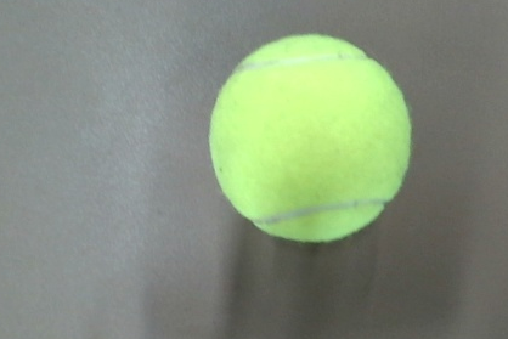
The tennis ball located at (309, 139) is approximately 6.0 cm in width.
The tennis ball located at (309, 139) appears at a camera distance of 12.6 cm.
